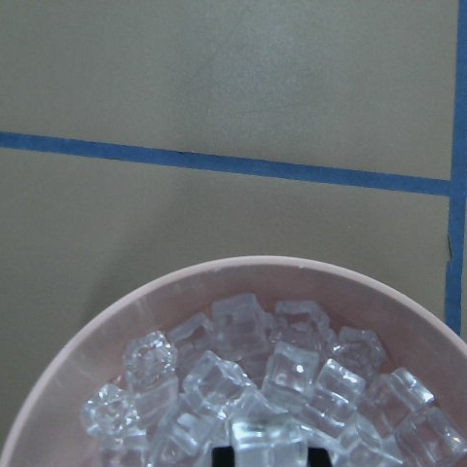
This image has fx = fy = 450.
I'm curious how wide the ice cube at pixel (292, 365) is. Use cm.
2.1 cm
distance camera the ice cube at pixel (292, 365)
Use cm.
20.7 cm
